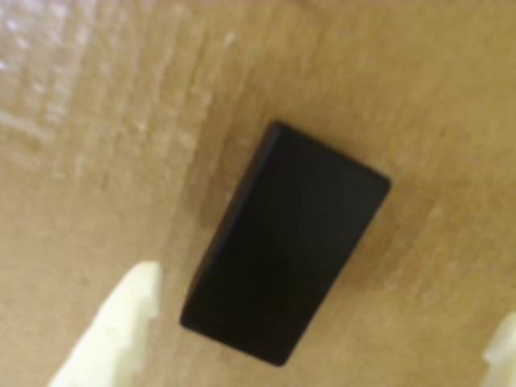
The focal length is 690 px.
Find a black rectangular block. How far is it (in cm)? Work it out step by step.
Pixel: (303, 205)
Opposite edges: (230, 345), (333, 150)
Apparent size = √((333 − 230)² + (345 − 150)²) = 221 px
Real size ≈ 3.9 cm
Distance = focal length × real size ÷ apparent size = 690 × 3.9 ÷ 221 = 12.2 cm
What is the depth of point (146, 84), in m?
0.124
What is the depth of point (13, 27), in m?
0.119
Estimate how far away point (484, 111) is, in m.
0.129
